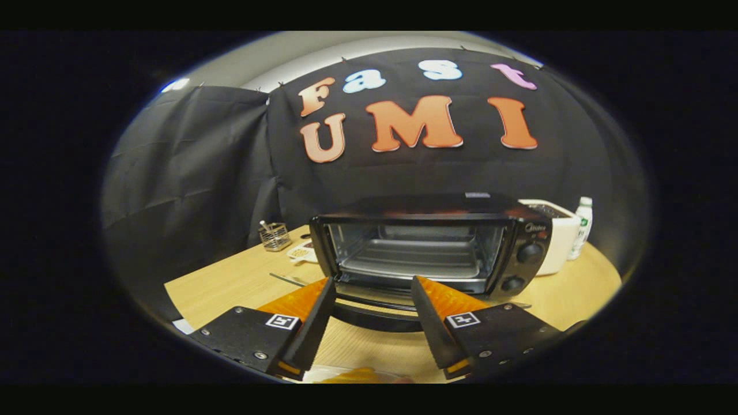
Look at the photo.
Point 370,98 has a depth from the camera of 737 millimeters.
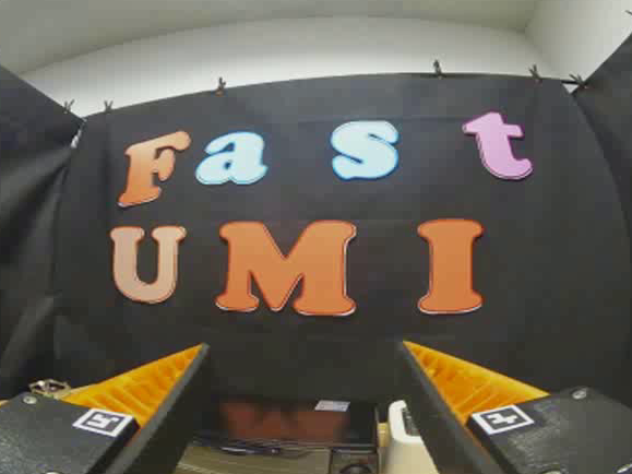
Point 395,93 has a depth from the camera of 1040 millimeters.
